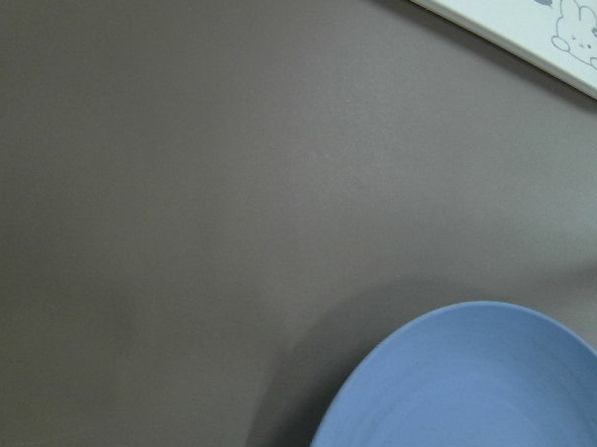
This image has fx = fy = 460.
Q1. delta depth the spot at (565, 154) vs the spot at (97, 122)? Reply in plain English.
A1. Just about 11.3 cm.

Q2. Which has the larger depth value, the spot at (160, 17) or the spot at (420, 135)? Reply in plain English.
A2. The more distant is the spot at (420, 135).

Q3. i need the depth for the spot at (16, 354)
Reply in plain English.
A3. About 18.5 cm.

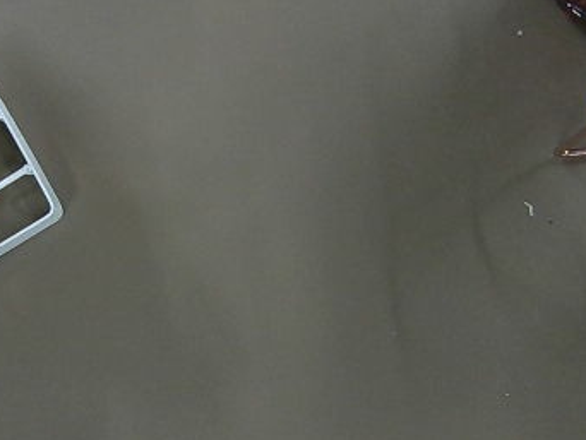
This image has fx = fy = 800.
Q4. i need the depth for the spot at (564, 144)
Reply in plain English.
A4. About 37.7 cm.

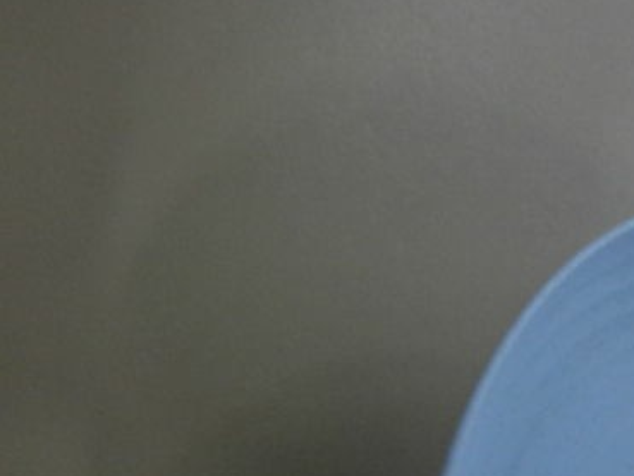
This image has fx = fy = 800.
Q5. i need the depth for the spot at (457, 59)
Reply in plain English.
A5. About 29.9 cm.

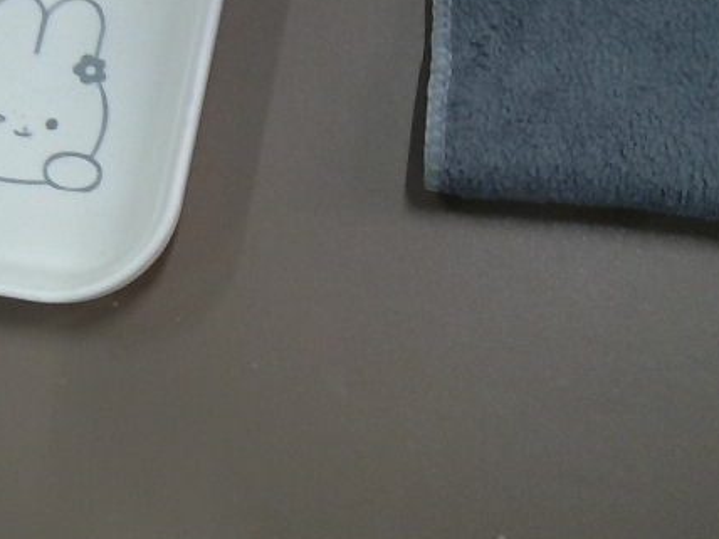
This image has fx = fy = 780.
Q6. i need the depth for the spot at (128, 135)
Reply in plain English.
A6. About 23.6 cm.

